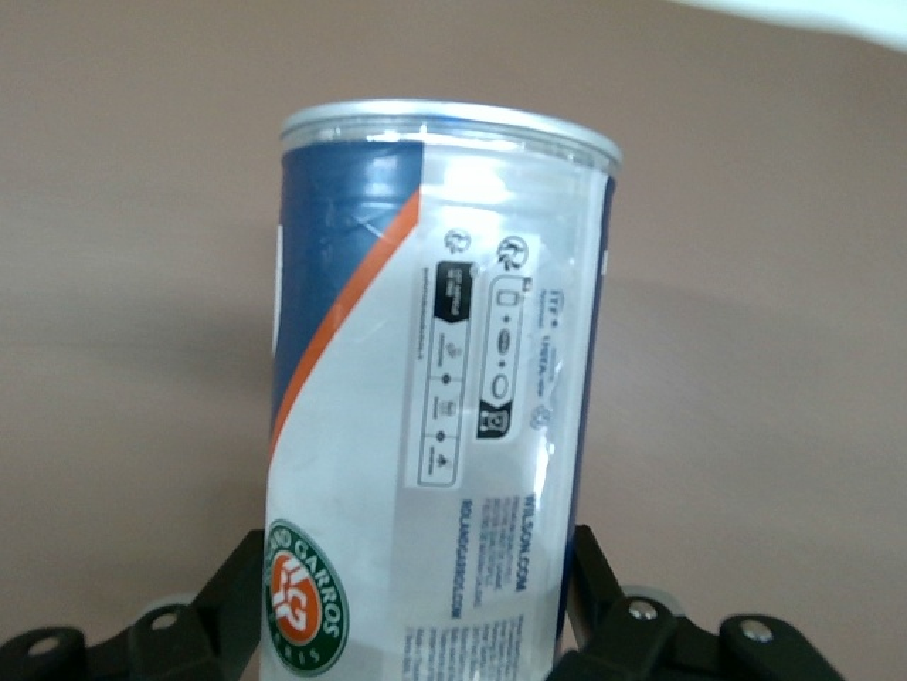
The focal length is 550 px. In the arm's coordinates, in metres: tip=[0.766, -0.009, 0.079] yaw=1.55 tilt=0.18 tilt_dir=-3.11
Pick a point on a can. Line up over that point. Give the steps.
Can: at (441, 383)
Going straight down, the gripper lands at: (420, 542)
Offset right in the image ≈ 0.009 m
Offset up in the image ≈ 0.048 m
Image right, in the arm's axes = (cos(yaw), sin(yaw)) = (cos(1.55), sin(1.55)) = (0.021, 1.000)
Image up, in the arm's axes = (-sin(yaw), cos(yaw)) = (-1.000, 0.021)
Move = offset right * image right + offset up * image up = 0.009 * (0.021, 1.000) + 0.048 * (-1.000, 0.021) = (-0.048, 0.010) m
Goal = tip + move = (0.766, -0.009) + (-0.048, 0.010) = (0.718, 0.001) m
Length of the move = sqrt((-0.048)^2 + 0.010^2) = 0.049 m
Already lined up (within 0.02 m)? 0.049 >= 0.02, so no
